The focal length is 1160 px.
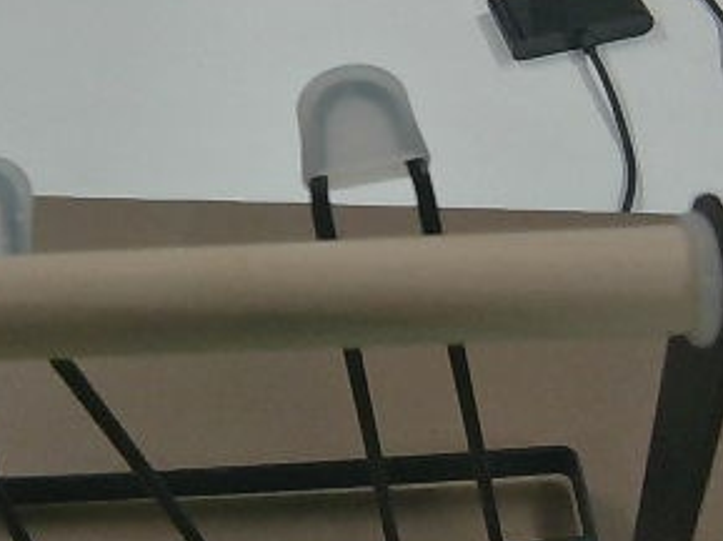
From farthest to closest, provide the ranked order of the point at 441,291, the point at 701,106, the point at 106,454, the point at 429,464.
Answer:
the point at 701,106 > the point at 106,454 > the point at 429,464 > the point at 441,291

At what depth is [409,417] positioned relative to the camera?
0.34 meters

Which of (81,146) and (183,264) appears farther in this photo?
(81,146)

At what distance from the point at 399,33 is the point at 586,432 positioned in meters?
0.32

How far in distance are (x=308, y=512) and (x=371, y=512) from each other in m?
0.02

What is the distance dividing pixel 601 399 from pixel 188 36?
0.36 metres

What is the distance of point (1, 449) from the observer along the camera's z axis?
342 millimetres

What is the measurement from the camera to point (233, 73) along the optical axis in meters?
0.59

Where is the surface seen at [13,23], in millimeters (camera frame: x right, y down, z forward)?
(-194, -137, 632)

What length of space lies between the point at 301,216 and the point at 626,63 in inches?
10.13

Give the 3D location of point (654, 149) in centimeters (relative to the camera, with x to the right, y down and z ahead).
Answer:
(13.6, -5.7, 54.1)

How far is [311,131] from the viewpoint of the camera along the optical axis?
0.19 m

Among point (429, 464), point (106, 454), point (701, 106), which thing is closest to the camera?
point (429, 464)

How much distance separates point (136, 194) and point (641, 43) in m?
0.26

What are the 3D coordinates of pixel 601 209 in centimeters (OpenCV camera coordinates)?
(10.7, -2.8, 52.0)

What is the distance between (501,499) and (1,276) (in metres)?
0.20

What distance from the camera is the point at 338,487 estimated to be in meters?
0.32

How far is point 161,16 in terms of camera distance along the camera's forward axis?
24.72 inches

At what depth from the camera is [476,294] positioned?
146mm

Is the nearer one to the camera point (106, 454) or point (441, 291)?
point (441, 291)

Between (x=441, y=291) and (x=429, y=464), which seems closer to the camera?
(x=441, y=291)

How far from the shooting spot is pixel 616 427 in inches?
13.08

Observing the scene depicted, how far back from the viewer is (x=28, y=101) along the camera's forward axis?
59.2 cm
